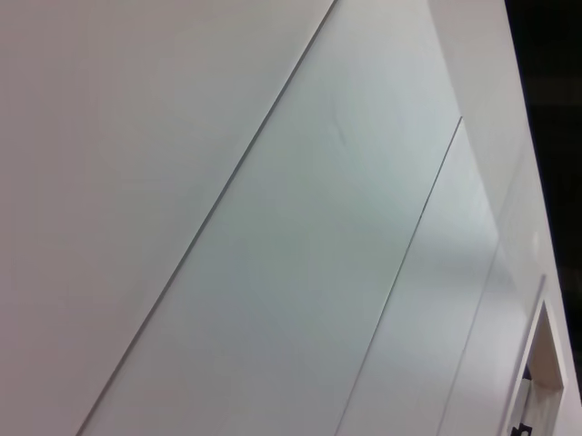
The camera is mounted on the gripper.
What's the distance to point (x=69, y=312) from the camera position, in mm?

401 mm

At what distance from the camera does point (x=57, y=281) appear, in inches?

15.4 in

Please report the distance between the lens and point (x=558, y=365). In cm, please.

208.5 cm

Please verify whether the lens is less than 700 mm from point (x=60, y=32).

yes

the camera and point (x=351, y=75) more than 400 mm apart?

yes

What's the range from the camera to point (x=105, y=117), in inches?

16.0 in

